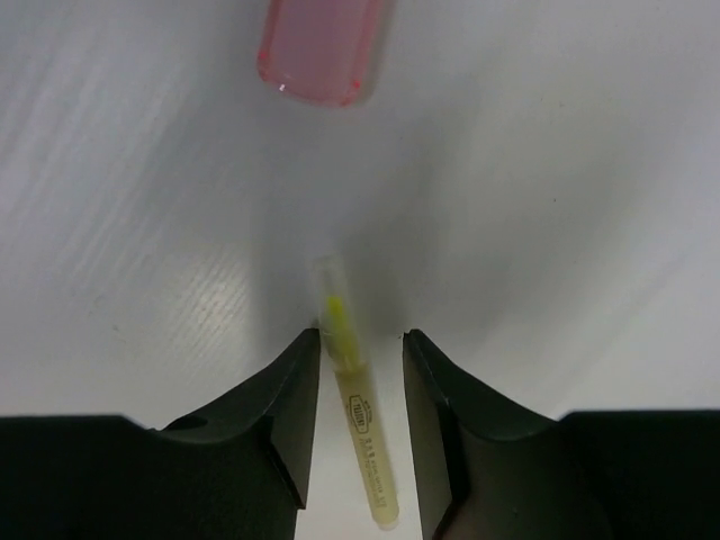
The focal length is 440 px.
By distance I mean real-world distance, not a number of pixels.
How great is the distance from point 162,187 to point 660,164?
0.159 meters

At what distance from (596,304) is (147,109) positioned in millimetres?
161

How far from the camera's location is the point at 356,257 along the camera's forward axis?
14.2cm

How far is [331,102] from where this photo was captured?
4.84 inches

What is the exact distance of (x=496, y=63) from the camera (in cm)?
12.7

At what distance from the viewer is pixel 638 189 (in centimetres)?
14.9

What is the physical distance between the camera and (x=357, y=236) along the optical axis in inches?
5.50

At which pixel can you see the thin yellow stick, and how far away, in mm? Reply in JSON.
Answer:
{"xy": [358, 416], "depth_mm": 160}

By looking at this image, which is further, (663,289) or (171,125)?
(663,289)

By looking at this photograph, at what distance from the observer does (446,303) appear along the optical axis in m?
0.153

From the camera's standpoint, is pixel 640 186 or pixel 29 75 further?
pixel 640 186

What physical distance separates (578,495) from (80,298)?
0.143 m

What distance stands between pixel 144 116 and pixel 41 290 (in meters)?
0.062

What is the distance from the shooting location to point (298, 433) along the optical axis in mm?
102

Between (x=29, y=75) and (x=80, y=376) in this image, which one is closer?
(x=29, y=75)

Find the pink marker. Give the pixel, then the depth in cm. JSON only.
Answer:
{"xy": [324, 51], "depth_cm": 11.6}

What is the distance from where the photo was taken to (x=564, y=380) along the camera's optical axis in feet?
0.573

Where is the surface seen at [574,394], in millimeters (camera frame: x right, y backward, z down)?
(83, -178, 48)

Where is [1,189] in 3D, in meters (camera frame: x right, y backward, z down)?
(-0.100, -0.119, -0.023)
